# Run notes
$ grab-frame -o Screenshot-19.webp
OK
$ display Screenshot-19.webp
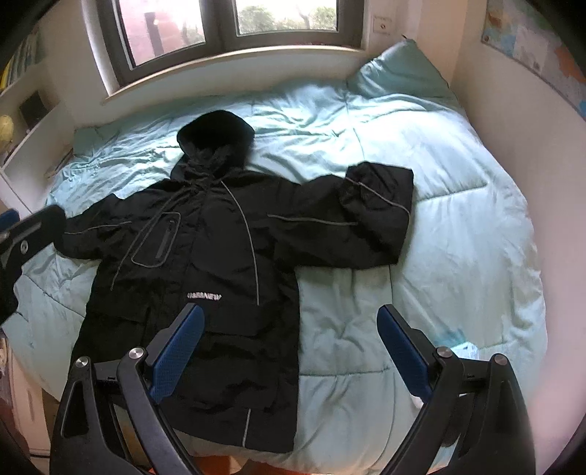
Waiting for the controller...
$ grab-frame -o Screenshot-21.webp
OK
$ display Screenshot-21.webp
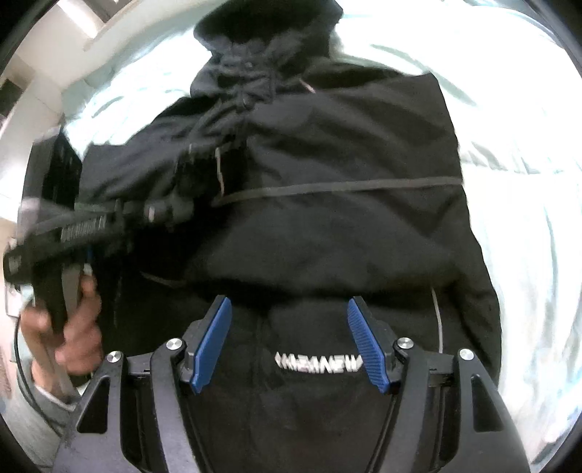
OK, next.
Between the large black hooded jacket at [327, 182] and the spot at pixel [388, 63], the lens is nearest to the large black hooded jacket at [327, 182].
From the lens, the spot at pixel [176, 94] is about 33 centimetres away.
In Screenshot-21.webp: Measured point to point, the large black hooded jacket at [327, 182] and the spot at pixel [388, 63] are 25 centimetres apart.
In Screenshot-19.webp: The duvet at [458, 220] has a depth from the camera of 38 centimetres.
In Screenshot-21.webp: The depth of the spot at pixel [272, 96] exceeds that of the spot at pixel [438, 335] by 9 centimetres.
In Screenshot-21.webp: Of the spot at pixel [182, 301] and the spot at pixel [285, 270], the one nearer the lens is the spot at pixel [285, 270].
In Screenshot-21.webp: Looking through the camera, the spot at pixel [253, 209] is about 20 centimetres away.
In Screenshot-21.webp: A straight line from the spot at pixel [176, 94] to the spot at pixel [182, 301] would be 39 centimetres long.
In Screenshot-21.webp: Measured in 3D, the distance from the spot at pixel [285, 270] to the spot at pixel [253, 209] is 7 centimetres.
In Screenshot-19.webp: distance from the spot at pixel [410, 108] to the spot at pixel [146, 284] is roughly 90 centimetres
